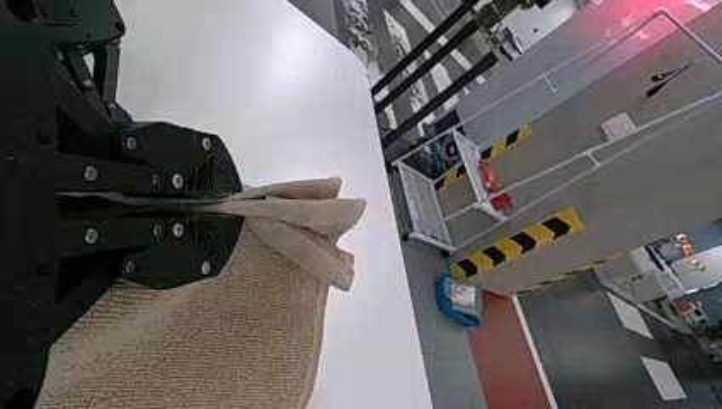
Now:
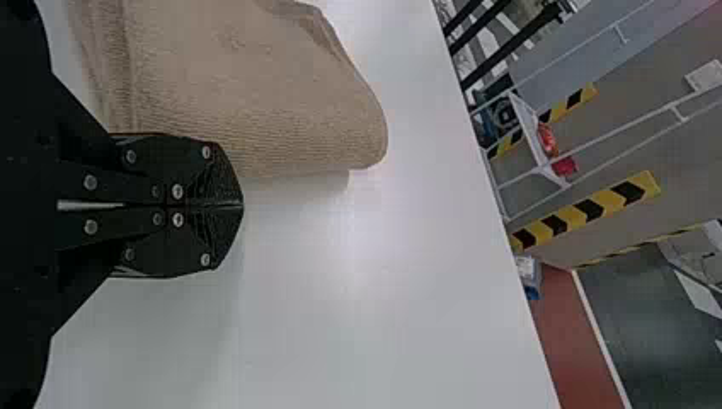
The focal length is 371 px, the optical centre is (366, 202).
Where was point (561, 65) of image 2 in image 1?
[501, 106]
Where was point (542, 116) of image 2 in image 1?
[484, 152]
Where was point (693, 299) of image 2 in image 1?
[623, 318]
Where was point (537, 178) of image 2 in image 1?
[477, 211]
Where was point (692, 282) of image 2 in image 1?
[622, 302]
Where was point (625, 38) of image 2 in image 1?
[553, 87]
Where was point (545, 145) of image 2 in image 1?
[485, 181]
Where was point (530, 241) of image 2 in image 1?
[472, 270]
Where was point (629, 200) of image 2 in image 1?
[557, 234]
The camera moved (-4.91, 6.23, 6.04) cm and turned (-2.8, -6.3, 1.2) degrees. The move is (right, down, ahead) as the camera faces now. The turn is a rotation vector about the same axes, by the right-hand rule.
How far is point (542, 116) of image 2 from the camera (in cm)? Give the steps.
Same point in image 1: (484, 152)
Lens distortion: small
Corrected for the turn = (484, 152) rotated by (2.8, 6.3, -1.2) degrees = (531, 128)
Disparity in y = 128 − 116 = 12 px
Pixels from centre = 128 − 202 = -74 px
Depth = (focal length × move down − pixels from centre × move ahead) ÷ disparity = (371 × 6.23 − (-74) × 6.04) ÷ 12 = (2311.33 − (-446.96)) ÷ 12 = 2758.29 ÷ 12 = 229.9 cm
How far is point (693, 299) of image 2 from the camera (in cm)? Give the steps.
Same point in image 1: (623, 318)
Lens distortion: small
Corrected for the turn = (623, 318) rotated by (2.8, 6.3, -1.2) degrees = (687, 301)
Disparity in x = 687 − 693 = -6 px, too small to triangulate
Depth ≈ 520.1 cm
